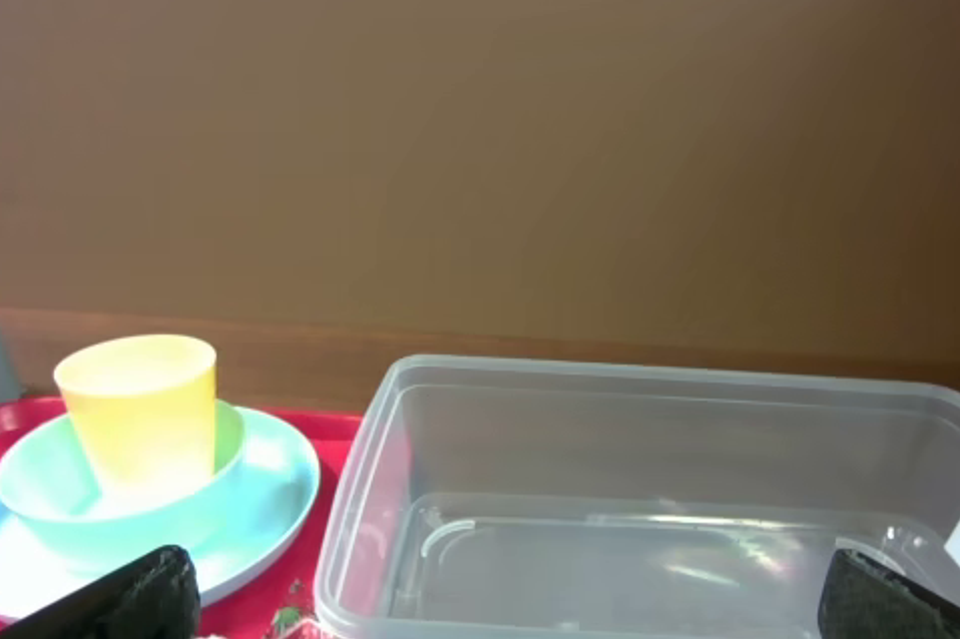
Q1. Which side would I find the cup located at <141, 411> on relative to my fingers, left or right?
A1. Left

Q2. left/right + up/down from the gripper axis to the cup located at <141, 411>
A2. Left 0.182 m, down 0.093 m

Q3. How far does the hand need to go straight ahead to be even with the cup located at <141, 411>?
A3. 0.202 m

